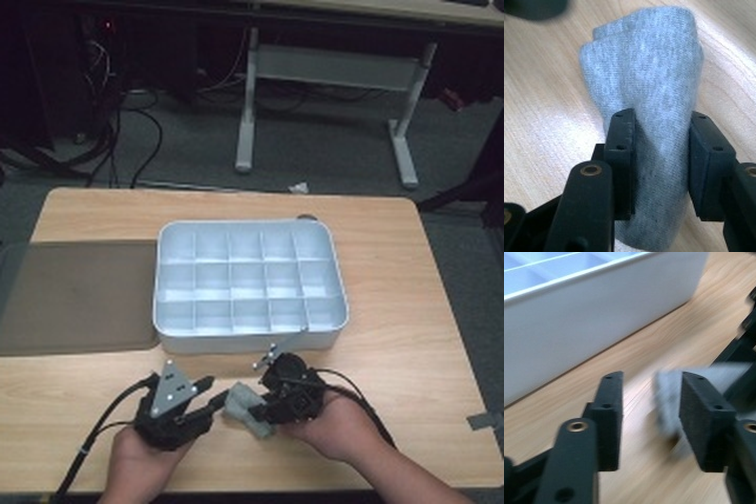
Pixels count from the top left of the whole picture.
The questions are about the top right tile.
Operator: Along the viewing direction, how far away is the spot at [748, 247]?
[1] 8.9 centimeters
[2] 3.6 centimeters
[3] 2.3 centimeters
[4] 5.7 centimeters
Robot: [4] 5.7 centimeters
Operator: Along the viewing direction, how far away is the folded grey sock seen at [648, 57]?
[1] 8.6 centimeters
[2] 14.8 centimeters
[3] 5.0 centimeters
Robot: [1] 8.6 centimeters
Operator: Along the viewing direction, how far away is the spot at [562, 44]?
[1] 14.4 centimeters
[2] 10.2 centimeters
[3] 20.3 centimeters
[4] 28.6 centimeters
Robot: [1] 14.4 centimeters
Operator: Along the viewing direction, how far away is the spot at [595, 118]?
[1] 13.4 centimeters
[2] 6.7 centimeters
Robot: [1] 13.4 centimeters
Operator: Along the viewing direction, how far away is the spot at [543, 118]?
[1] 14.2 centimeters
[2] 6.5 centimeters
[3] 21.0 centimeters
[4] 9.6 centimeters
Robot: [1] 14.2 centimeters
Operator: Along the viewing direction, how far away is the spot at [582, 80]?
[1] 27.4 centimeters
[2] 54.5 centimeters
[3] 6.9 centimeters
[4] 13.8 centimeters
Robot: [4] 13.8 centimeters
